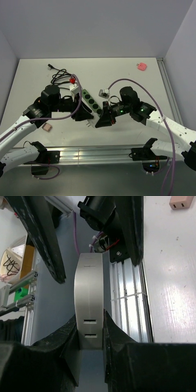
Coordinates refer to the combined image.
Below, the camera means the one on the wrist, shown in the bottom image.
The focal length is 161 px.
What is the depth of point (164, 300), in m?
0.337
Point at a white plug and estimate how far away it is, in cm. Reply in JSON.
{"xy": [89, 286], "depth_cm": 9.0}
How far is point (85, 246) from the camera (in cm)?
57.3
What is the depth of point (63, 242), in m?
0.684
